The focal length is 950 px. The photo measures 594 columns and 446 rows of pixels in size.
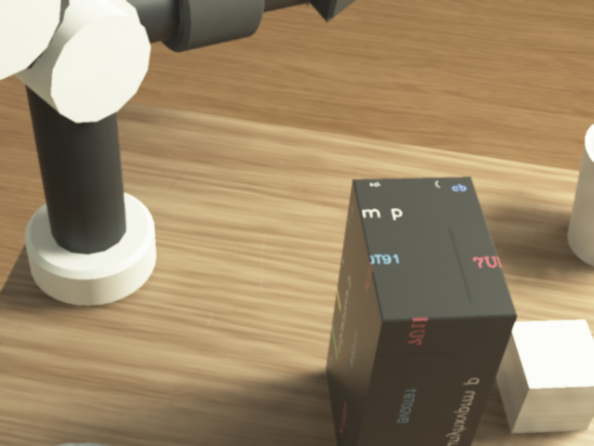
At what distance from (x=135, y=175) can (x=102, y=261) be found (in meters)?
0.128

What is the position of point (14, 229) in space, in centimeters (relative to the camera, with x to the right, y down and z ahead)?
(-46.4, 1.0, 156.1)

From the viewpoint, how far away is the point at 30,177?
164.8 centimetres

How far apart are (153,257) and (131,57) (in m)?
0.175

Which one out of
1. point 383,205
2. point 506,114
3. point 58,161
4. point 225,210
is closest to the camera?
point 383,205

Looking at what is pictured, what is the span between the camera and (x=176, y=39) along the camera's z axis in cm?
64.7

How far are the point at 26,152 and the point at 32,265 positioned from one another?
110.2cm

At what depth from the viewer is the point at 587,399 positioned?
577mm

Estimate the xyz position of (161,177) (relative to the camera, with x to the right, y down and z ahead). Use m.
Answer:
(-0.105, -0.035, 0.742)

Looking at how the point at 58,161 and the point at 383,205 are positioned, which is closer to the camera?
the point at 383,205

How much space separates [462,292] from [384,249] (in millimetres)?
44

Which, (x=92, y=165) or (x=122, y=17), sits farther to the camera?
(x=92, y=165)

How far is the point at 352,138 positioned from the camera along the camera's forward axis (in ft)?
2.590

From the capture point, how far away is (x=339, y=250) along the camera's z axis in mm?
700

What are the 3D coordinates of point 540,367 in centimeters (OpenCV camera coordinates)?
(14.7, 8.7, 57.4)

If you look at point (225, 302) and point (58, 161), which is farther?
point (225, 302)

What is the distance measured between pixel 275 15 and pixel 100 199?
59.36 inches

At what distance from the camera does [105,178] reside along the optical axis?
0.596 m

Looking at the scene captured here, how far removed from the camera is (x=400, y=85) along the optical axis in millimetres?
1901

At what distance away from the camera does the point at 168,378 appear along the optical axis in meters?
0.611

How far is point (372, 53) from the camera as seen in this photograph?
1.970m

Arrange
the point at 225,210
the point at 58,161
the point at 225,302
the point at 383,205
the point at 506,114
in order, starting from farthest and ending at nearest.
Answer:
the point at 506,114 > the point at 225,210 > the point at 225,302 > the point at 58,161 > the point at 383,205

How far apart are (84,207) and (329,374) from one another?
18.9cm
